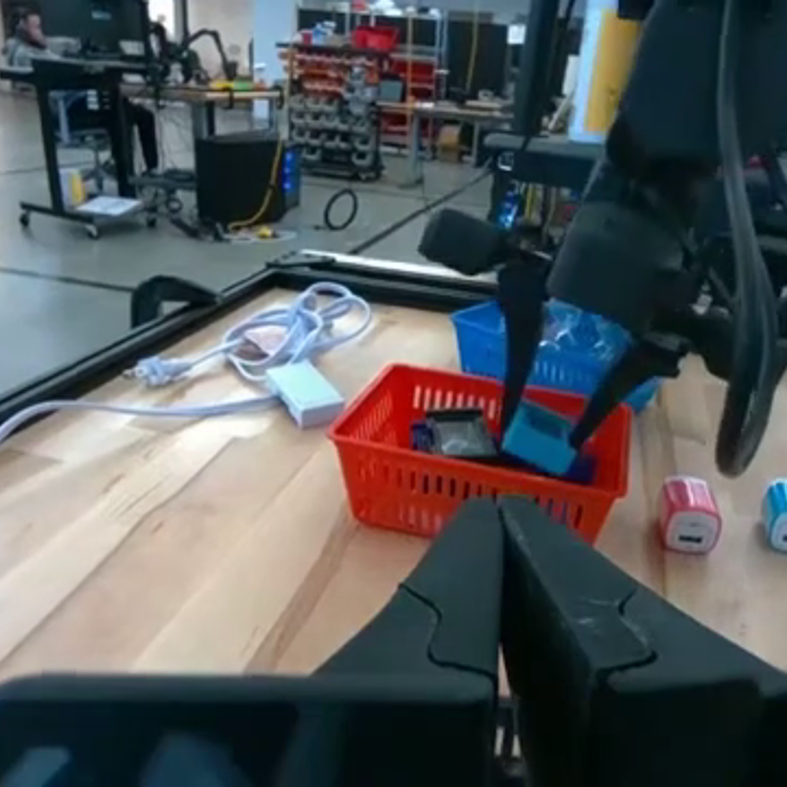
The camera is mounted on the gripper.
Q1. From what you can see, is the pink block at 687,514 too wide to fit between fingers opened to 0.56 inches?
(1) Yes
(2) No
A1. 1

Q2. Picture the camera frozen in place: which way must the pink block at 687,514 move to reach the horizontal centre of the image?
(1) left
(2) right
A2. 1

